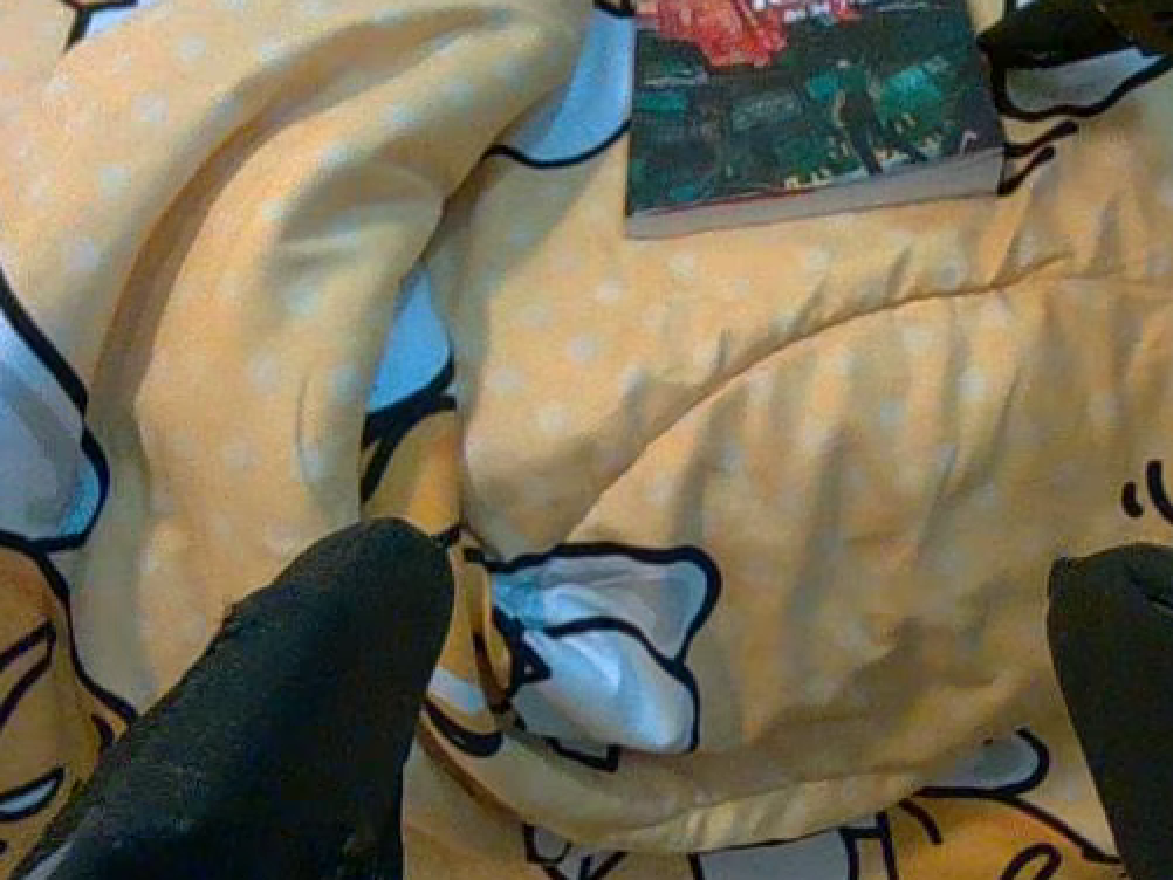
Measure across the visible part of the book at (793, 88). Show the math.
Real size ≈ 14.3 cm
Opposite edges: (635, 88), (989, 88)
Size in the image = 989 - 635 = 354 px
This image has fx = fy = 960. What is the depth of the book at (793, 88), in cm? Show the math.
Depth = focal length * real size / size in the image = 960 * 14.3 / 354 = 38.8 cm
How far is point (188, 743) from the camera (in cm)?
6.2
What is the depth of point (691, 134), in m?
0.382
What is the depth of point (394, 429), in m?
0.321
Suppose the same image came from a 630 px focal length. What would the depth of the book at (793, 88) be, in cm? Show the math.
Depth = focal length * real size / size in the image = 630 * 14.3 / 354 = 25.4 cm
